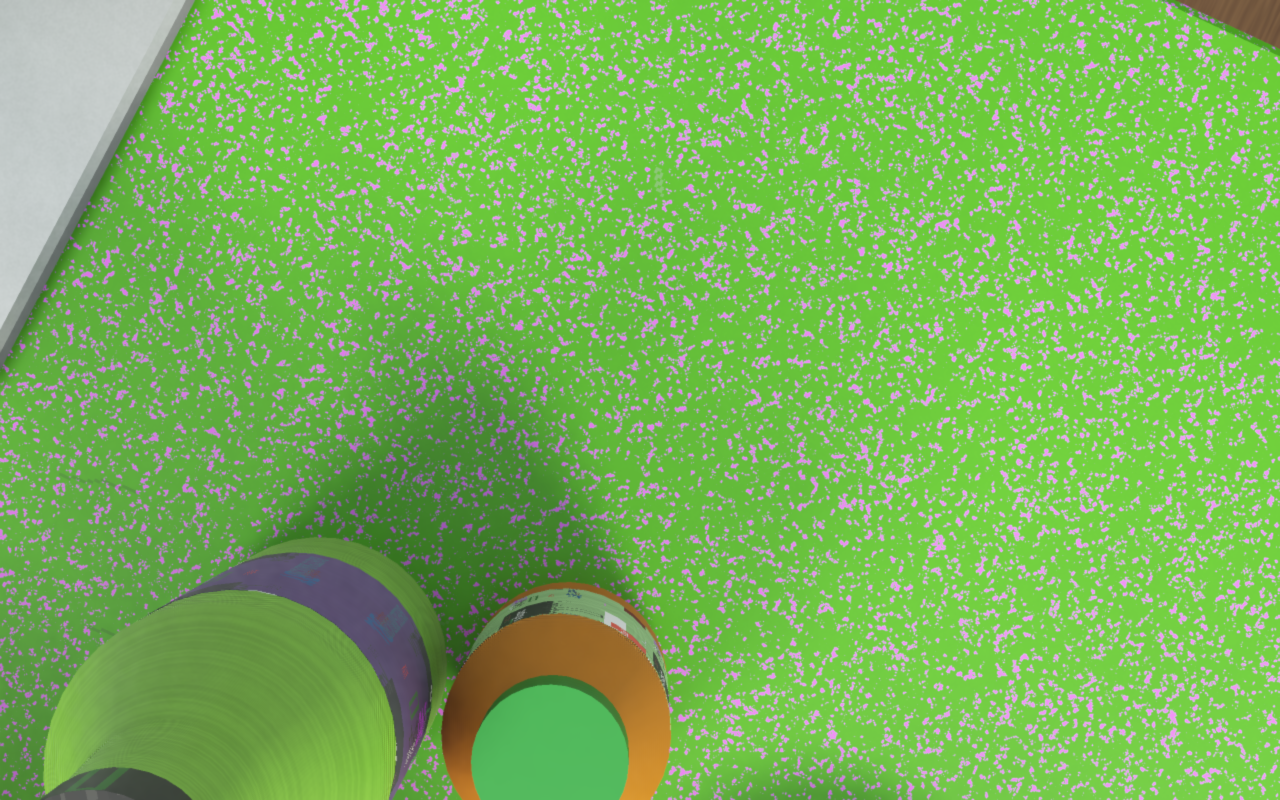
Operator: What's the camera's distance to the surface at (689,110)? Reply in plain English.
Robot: Roughly 0.551 metres from the viewpoint.
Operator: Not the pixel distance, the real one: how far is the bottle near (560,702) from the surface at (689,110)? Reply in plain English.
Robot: Straight line: 0.164 metres.
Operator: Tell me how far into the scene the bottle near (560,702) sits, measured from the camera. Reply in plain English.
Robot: About 0.448 metres from the camera.
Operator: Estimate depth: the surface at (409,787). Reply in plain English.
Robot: Its depth is about 0.555 metres.
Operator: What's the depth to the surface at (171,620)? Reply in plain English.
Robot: It's about 0.411 metres away.
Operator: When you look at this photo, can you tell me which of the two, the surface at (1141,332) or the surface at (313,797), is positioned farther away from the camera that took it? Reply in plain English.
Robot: The surface at (1141,332) lies farther out.
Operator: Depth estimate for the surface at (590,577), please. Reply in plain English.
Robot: Approximately 0.554 metres.
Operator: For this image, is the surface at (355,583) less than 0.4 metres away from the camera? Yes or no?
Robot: No
